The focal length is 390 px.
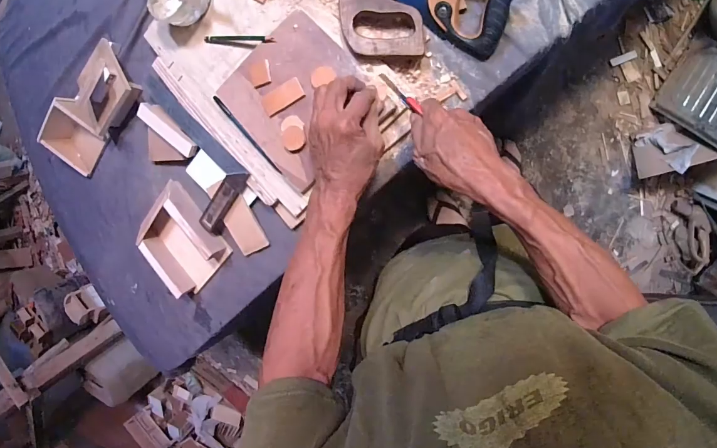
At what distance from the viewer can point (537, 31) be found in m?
0.42

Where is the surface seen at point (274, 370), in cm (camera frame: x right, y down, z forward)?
(-8.0, 13.8, 33.9)

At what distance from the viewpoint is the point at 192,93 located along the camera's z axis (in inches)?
20.00

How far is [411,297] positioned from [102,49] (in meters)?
0.67

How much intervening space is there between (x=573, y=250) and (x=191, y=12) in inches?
22.00

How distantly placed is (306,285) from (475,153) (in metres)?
0.20

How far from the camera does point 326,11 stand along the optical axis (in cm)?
45.8

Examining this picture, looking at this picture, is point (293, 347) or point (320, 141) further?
point (320, 141)

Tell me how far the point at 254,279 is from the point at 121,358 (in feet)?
4.98

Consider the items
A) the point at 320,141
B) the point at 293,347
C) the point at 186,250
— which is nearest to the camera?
the point at 293,347

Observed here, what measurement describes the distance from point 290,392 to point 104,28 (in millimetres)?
731

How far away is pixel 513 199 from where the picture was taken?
321 millimetres

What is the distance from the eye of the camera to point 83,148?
61.5cm

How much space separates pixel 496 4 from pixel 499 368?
0.40 metres

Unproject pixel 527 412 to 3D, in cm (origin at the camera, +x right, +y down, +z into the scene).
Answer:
(9.8, 11.5, 19.5)

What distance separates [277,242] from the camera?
1.833 feet

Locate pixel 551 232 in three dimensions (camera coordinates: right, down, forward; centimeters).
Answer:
(16.9, 1.0, 30.8)

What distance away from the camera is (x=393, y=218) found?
1.33m

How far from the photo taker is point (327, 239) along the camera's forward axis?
1.272ft

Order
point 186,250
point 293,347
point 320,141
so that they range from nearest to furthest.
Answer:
point 293,347
point 320,141
point 186,250

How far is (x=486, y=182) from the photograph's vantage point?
0.33 m

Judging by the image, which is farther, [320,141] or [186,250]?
[186,250]
